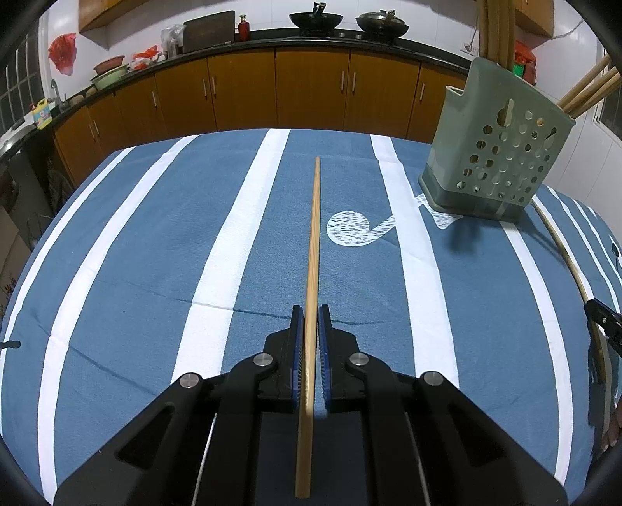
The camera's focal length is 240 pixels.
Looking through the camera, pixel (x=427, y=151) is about 0.275 m away.
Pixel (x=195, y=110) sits 1.141 m from the camera.
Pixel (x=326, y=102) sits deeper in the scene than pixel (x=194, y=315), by 0.993 m.
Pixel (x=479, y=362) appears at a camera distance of 0.110 m.
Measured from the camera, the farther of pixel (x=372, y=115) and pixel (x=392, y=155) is pixel (x=372, y=115).
